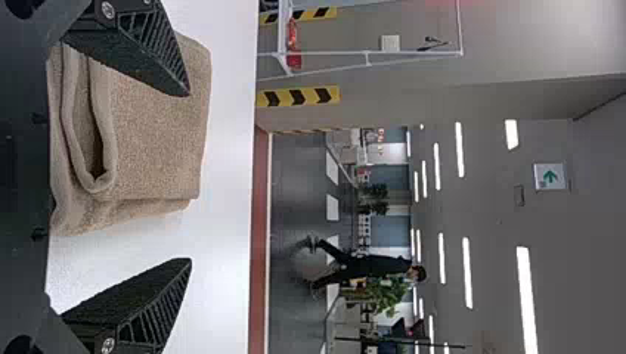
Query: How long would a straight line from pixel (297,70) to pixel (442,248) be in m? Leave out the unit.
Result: 7.07
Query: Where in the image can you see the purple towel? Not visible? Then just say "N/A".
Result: N/A
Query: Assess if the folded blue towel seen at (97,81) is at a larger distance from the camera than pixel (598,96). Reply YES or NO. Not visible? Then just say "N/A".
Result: N/A
